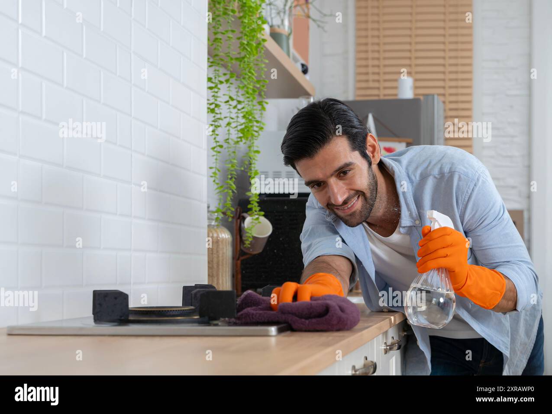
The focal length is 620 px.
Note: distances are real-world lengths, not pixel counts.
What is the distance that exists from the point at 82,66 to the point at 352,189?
26.6 inches

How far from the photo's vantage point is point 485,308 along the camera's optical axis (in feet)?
4.83

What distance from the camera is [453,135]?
14.4ft

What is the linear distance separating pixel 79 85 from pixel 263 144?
66.5 inches

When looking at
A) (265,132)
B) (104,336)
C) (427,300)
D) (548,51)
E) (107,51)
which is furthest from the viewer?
(548,51)

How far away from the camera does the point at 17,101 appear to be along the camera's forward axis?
112cm

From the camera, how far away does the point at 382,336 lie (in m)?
1.17

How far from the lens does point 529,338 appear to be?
1.60 metres

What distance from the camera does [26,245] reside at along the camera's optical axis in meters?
1.14

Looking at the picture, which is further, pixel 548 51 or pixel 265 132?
pixel 548 51

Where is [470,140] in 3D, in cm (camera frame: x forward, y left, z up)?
(442, -138, 47)

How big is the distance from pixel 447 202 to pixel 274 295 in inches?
22.2

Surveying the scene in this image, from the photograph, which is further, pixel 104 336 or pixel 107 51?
pixel 107 51

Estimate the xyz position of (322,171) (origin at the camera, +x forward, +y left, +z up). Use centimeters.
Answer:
(149, -11, 9)

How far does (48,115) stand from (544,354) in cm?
385

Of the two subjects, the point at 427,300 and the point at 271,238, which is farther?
the point at 271,238

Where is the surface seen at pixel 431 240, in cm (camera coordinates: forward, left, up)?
(123, -31, -7)

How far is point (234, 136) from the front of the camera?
278 cm

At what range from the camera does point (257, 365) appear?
63cm

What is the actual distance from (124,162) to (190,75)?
1.66ft

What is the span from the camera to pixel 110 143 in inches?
56.1

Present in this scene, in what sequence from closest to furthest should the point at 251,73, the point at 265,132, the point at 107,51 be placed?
the point at 107,51, the point at 251,73, the point at 265,132

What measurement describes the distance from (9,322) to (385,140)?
2928mm
